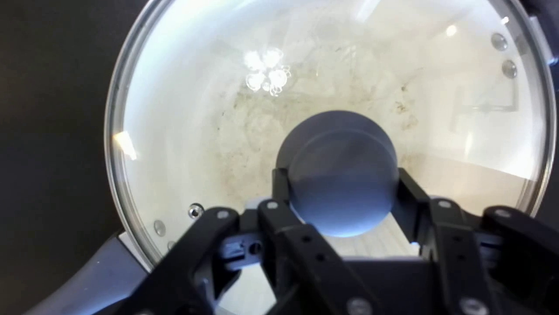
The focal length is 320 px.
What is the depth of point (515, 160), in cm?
21.5
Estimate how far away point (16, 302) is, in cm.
31.6
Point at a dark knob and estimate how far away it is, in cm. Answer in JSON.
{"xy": [340, 170], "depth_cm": 15.3}
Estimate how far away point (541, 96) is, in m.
0.195
